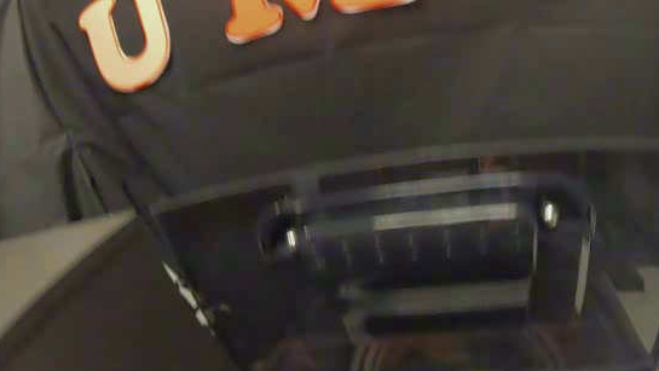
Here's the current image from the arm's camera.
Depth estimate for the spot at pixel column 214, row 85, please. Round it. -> Roughly 0.82 metres
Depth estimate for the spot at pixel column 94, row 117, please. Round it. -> Roughly 1.01 metres
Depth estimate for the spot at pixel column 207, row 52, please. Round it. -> Roughly 0.78 metres
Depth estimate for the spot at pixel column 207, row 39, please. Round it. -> Roughly 0.77 metres
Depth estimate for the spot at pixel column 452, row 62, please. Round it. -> Roughly 0.62 metres
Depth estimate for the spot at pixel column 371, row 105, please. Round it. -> Roughly 0.71 metres
